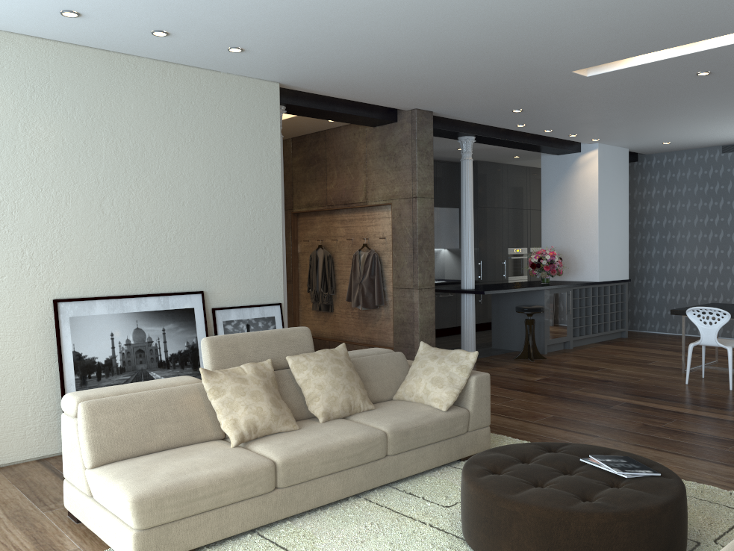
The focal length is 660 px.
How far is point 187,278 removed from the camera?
18.0ft

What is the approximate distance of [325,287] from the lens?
28.2 feet

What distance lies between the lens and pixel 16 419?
464cm

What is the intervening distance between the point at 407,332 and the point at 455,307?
12.7 ft

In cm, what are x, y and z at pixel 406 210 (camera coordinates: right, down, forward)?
(44, -72, 739)

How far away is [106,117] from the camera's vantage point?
502 centimetres

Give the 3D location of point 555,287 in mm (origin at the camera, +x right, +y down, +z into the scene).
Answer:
(2586, 169, 9091)

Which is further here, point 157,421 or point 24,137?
point 24,137

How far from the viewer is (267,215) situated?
5.98 metres

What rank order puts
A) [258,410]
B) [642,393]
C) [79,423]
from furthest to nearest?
[642,393], [258,410], [79,423]

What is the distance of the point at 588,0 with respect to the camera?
13.6 feet

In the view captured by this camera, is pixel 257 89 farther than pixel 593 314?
No

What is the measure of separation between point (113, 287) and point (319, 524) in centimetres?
262

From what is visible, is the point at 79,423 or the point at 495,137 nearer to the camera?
the point at 79,423

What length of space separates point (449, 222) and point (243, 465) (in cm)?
875

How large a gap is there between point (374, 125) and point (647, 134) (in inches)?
160

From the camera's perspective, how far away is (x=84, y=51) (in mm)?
4899

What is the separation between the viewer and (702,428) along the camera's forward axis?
5268 mm

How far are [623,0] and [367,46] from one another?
71.6 inches

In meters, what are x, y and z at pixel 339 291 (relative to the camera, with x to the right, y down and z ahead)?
(-0.35, 0.21, 8.49)

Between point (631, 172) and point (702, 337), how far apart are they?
17.1 feet

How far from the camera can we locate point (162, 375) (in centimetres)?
521

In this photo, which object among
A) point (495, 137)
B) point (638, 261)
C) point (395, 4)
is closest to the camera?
point (395, 4)
